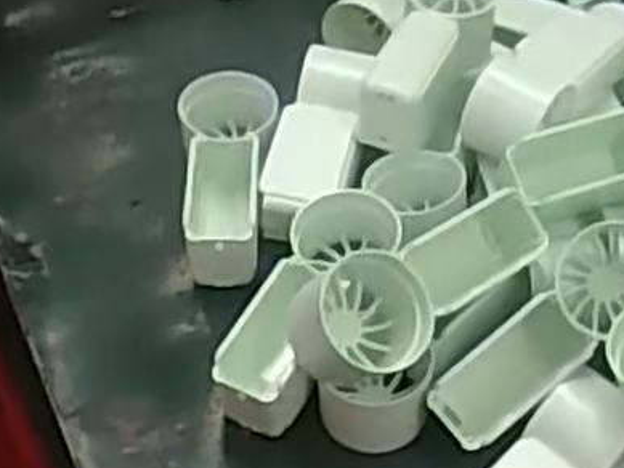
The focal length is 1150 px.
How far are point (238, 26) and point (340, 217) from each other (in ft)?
0.543

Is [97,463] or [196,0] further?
[196,0]

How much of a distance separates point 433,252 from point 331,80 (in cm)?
10.0

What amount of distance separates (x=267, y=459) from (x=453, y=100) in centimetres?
18.2

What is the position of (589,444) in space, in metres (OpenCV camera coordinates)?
(0.090, 0.068, 0.364)

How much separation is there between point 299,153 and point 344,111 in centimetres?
2.6

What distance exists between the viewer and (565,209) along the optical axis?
41.3 cm

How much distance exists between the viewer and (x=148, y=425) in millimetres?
407

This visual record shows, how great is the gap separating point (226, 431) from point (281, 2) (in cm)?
24.7

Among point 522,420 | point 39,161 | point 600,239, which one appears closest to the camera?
point 522,420

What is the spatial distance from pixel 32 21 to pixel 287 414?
251 mm

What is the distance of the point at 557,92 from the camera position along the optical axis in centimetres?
43.6

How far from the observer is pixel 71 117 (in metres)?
0.507

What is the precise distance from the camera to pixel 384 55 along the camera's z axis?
0.461 metres

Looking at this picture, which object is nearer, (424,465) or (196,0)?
(424,465)

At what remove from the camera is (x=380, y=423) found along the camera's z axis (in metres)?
0.386

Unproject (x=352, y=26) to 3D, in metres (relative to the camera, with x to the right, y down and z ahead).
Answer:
(0.018, -0.092, 0.512)

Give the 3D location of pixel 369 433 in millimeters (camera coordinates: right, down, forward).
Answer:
(20, 68, 389)

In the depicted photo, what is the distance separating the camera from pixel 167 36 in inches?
21.85

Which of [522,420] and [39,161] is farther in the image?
[39,161]

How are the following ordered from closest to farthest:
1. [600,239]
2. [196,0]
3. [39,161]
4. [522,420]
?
1. [522,420]
2. [600,239]
3. [39,161]
4. [196,0]

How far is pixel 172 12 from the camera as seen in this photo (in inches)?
22.33

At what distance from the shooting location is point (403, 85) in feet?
1.460
